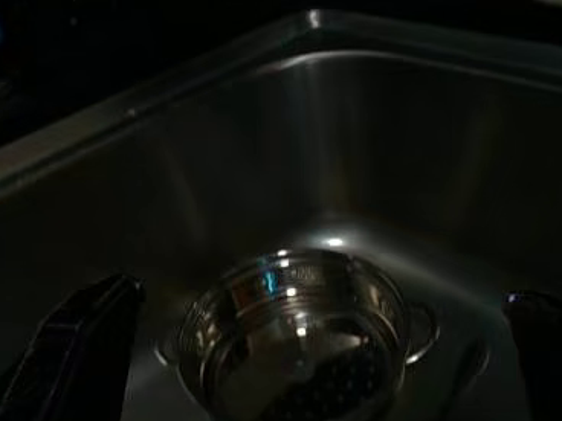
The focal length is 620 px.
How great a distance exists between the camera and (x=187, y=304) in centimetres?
47.8

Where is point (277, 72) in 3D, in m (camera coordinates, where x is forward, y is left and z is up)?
(0.471, 0.003, 0.104)

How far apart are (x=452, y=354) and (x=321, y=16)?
0.296 m

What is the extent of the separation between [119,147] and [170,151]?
0.124 feet

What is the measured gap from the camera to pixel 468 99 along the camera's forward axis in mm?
432

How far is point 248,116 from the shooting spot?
46.5 cm

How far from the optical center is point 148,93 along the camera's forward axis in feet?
1.424

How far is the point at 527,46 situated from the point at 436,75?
6.6 cm

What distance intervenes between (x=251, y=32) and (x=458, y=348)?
29.8 centimetres

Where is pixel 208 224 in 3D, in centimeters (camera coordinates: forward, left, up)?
(46.6, 5.5, -1.1)

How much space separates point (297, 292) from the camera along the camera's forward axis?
1.607ft

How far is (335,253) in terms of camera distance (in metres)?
0.486

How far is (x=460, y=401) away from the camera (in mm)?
435

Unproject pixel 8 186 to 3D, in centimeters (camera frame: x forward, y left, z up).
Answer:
(37.1, 16.4, 1.4)

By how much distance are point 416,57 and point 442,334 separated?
213mm

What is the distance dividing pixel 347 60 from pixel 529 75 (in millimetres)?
141

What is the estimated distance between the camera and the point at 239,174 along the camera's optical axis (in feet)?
1.551

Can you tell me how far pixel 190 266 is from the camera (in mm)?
469
